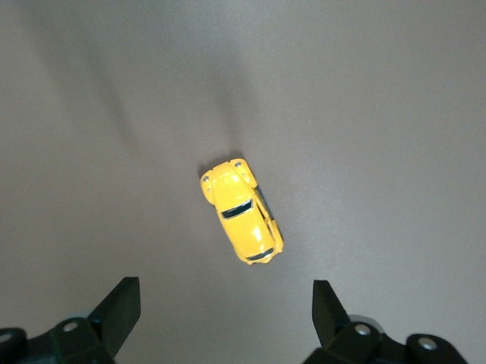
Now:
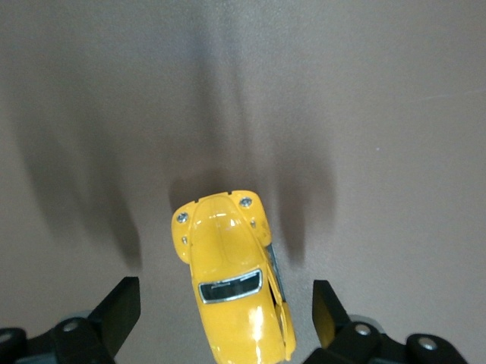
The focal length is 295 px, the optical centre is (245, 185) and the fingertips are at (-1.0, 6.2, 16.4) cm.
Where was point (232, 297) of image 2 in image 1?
[239, 214]
